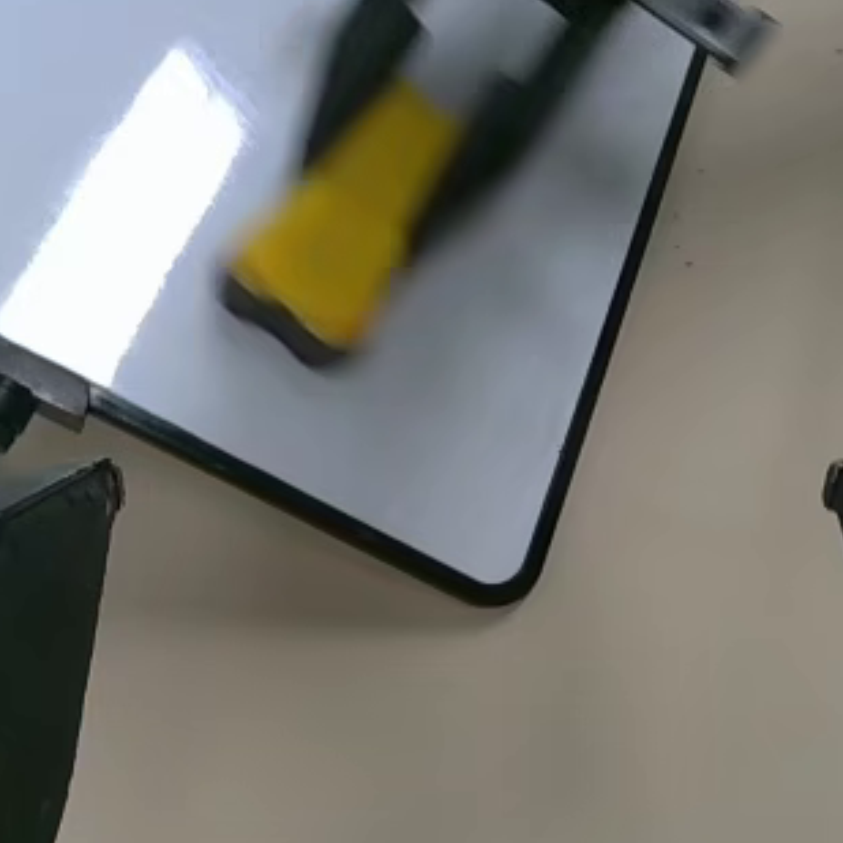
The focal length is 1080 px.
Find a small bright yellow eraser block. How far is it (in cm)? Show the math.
Location: (326, 260)
Edges: (306, 172), (408, 245)
Size in pixels = √((408 - 306)² + (245 - 172)²) = 125 px
Physical size ≈ 2.4 cm
Depth = focal length · physical size / size in pixels = 1080 · 2.4 / 125 = 20.7 cm
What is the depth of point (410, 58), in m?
0.212
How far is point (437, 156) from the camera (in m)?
0.212
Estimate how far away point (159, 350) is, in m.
0.190
